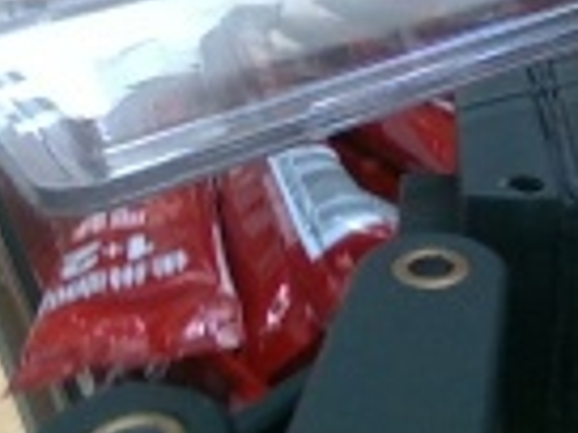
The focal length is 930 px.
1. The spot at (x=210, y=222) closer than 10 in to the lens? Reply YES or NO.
YES
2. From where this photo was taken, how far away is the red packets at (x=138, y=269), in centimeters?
13.1
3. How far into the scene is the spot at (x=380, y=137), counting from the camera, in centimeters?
16.9
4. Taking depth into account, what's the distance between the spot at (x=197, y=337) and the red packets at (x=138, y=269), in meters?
0.020
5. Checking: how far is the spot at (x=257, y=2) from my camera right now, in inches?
6.0
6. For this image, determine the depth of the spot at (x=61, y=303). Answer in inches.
5.0
